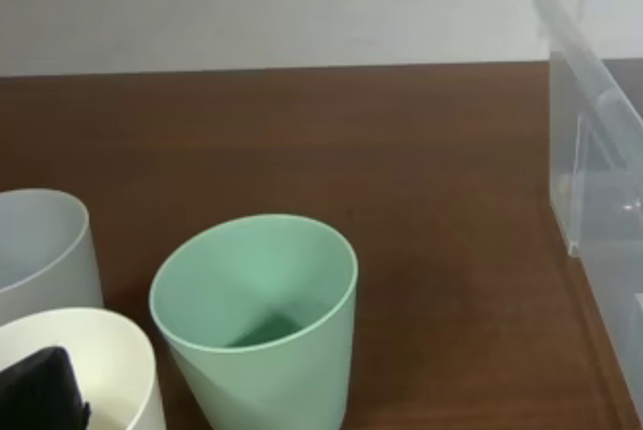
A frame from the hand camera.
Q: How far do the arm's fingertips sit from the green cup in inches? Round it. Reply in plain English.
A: Right now, the green cup is 8 inches from the gripper tips.
